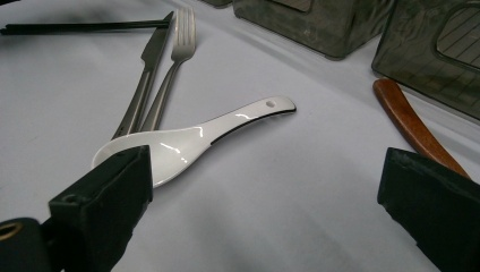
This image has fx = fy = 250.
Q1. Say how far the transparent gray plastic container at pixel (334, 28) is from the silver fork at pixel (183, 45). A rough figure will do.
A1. Roughly 6 in in a straight line.

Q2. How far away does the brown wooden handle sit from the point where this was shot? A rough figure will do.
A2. Around 7 in.

